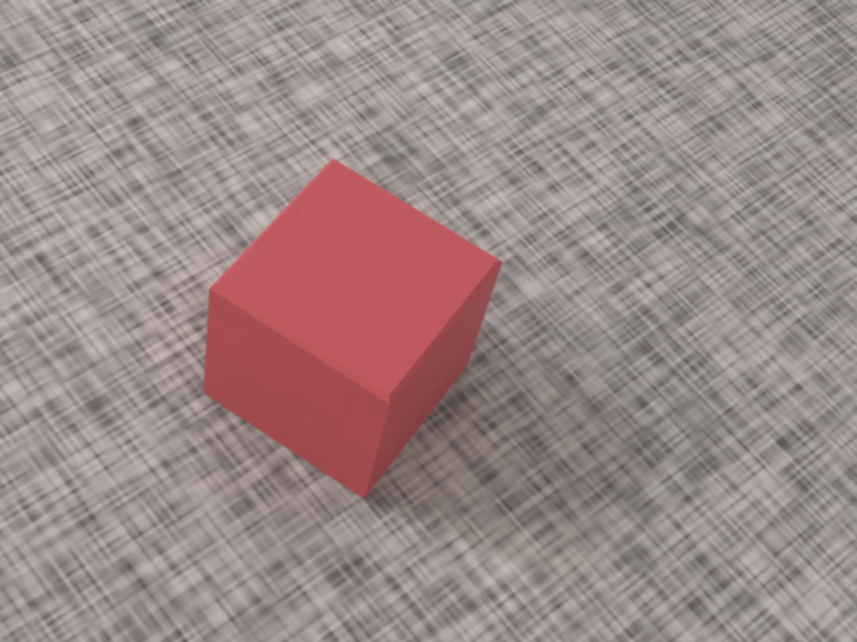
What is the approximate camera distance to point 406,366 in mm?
388

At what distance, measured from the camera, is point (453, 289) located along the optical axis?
0.404 meters

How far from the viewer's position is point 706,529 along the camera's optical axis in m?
0.443

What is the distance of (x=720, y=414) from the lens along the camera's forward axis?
466 mm

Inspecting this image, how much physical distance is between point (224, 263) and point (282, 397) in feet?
0.235

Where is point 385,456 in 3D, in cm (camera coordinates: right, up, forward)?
(-1.2, -3.9, 42.1)

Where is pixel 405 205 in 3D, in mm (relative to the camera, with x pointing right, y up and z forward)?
(-6, 33, 418)

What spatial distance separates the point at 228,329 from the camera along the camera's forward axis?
40.3 centimetres

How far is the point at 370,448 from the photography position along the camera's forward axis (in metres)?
0.406

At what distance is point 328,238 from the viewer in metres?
0.407

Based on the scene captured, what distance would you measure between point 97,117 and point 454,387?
15.2 cm

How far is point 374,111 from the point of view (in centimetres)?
51.3

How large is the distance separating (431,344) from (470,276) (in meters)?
0.026

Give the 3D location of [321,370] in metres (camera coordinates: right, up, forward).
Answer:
(-0.028, -0.013, 0.390)

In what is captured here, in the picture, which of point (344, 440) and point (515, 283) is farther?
point (515, 283)

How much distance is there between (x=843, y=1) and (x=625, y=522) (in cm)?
25.8

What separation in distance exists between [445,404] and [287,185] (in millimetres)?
95

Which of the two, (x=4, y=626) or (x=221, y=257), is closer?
(x=4, y=626)

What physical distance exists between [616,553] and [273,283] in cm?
13.0

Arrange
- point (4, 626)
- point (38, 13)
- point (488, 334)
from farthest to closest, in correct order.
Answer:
point (38, 13), point (488, 334), point (4, 626)

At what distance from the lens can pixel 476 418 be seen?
17.76 inches

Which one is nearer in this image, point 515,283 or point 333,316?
point 333,316

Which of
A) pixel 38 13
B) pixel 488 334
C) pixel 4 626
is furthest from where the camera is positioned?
pixel 38 13
